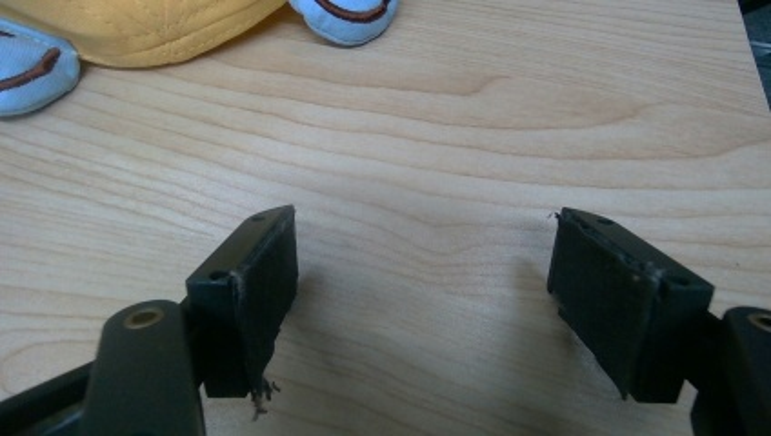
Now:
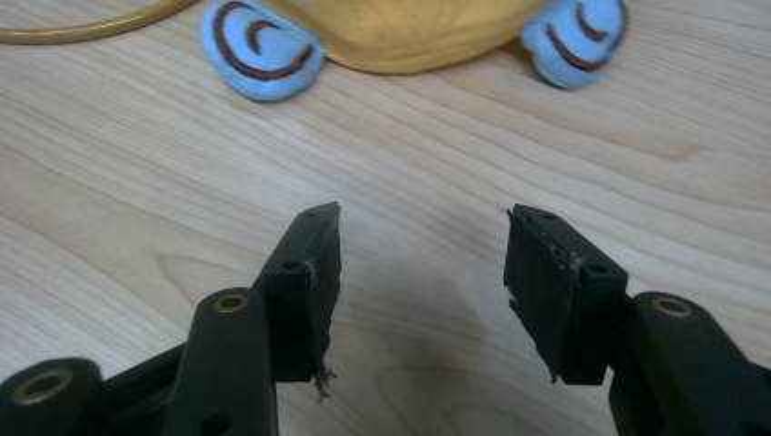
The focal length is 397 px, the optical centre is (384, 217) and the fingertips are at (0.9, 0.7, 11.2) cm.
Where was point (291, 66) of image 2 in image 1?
[27, 73]
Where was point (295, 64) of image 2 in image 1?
[34, 71]
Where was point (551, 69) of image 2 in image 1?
[324, 28]
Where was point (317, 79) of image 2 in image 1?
[76, 85]
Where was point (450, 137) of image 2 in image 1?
[222, 117]
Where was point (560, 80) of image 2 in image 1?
[340, 37]
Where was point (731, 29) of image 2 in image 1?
out of view
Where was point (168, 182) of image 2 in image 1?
out of view
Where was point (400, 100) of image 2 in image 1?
[170, 90]
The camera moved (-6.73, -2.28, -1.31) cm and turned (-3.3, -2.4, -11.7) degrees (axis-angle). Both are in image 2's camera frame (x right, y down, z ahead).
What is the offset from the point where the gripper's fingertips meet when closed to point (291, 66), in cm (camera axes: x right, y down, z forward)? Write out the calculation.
In image 1: (27, 73)
Lens distortion: small
Corrected for the turn = (27, 73) rotated by (3.3, 2.4, 11.7) degrees = (85, -16)
Parallax in x = 85 − 291 = -206 px
Pixels from centre = 85 − 384 = -299 px
Depth = (focal length × move right − pixels from centre × move ahead) / parallax = (397 × (-6.73) − (-299) × (-1.31)) / (-206) = (-2671.81 − 391.69) / (-206) = -3063.5 / (-206) = 14.9 cm
Right of the camera = (x − centre x) × depth / focal length = (291 − 384) × 14.9 / 397 = -3.5 cm
Down from the camera = (y − centre y) × depth / focal length = (66 − 217) × 14.9 / 397 = -5.7 cm
From the fingertips = (right, down, depth) − fingertips = (-3.5, -5.7, 14.9) − (0.9, 0.7, 11.2) = (-4.4, -6.4, 3.7) cm
Would the fingertips close on that exact spot? no
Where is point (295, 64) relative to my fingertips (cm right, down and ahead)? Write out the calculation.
In image 1: (34, 71)
Lens distortion: small
Corrected for the turn = (34, 71) rotated by (3.3, 2.4, 11.7) degrees = (92, -17)
Parallax in x = 92 − 295 = -203 px
Pixels from centre = 92 − 384 = -292 px
Depth = (focal length × move right − pixels from centre × move ahead) / parallax = (397 × (-6.73) − (-292) × (-1.31)) / (-203) = (-2671.81 − 382.52) / (-203) = -3054.33 / (-203) = 15.0 cm
Right of the camera = (x − centre x) × depth / focal length = (295 − 384) × 15.0 / 397 = -3.4 cm
Down from the camera = (y − centre y) × depth / focal length = (64 − 217) × 15.0 / 397 = -5.8 cm
From the fingertips = (right, down, depth) − fingertips = (-3.4, -5.8, 15.0) − (0.9, 0.7, 11.2) = (-4.3, -6.5, 3.8) cm
Would the fingertips close on that exact spot? no
